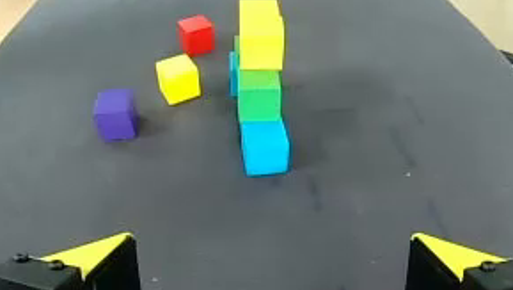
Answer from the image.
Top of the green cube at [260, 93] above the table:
59 mm.
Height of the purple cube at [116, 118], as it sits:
31 mm.
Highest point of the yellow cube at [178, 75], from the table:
29 mm.
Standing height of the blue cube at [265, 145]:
31 mm.
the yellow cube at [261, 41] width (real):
31 mm.
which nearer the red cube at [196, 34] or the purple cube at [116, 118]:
The purple cube.
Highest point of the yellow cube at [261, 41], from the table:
89 mm.
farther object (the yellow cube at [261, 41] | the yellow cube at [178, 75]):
The yellow cube at [178, 75].
